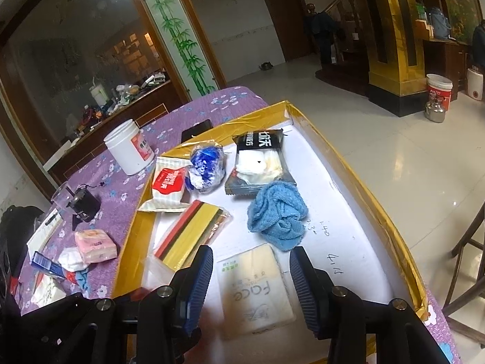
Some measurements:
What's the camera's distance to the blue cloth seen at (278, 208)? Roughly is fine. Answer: 168 millimetres
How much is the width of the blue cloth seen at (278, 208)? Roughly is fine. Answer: 47 millimetres
